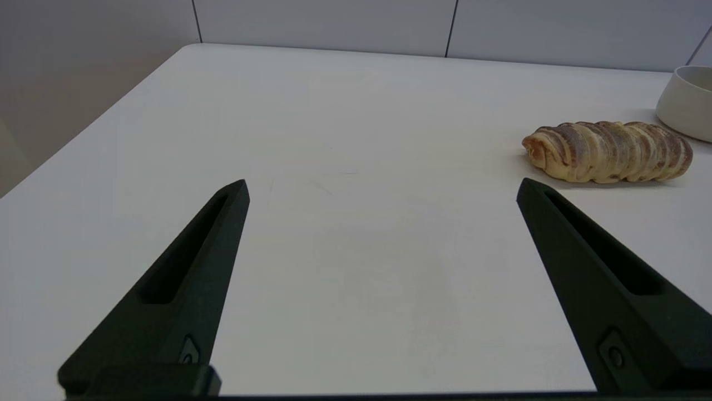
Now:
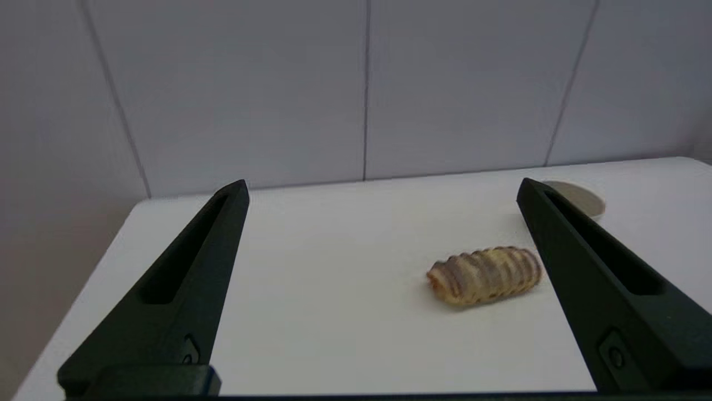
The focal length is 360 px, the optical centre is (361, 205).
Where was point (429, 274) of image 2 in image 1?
[529, 138]
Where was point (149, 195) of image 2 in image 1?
[200, 39]
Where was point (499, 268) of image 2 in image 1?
[634, 141]
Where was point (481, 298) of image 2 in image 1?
[597, 178]
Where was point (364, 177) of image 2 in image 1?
[446, 54]
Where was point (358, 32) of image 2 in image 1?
out of view
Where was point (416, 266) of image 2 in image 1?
[507, 139]
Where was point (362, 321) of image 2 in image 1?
[435, 178]
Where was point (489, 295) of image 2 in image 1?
[610, 175]
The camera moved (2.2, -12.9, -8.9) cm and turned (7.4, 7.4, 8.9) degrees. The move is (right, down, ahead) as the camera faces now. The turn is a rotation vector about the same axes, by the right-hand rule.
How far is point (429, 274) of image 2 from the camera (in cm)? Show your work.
Same point in image 1: (529, 138)
Lens distortion: small
With the camera's turn undone = (529, 138) rotated by (-7.4, -7.4, -8.9) degrees = (465, 167)
Shift in y = 167 - 274 = -107 px
Pixels from centre = 167 - 205 = -38 px
Depth = (focal length × move down - pixels from centre × move ahead) / shift = (360 × (-12.9) - (-38) × (-8.9)) / (-107) = (-4644 - 338.2) / (-107) = -4982.2 / (-107) = 46.6 cm
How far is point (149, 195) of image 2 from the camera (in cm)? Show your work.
Same point in image 1: (200, 39)
Lens distortion: small
With the camera's turn undone = (200, 39) rotated by (-7.4, -7.4, -8.9) degrees = (128, 113)
Shift in y = 113 - 195 = -82 px
Pixels from centre = 113 - 205 = -92 px
Depth = (focal length × move down - pixels from centre × move ahead) / shift = (360 × (-12.9) - (-92) × (-8.9)) / (-82) = (-4644 - 818.8) / (-82) = -5462.8 / (-82) = 66.6 cm
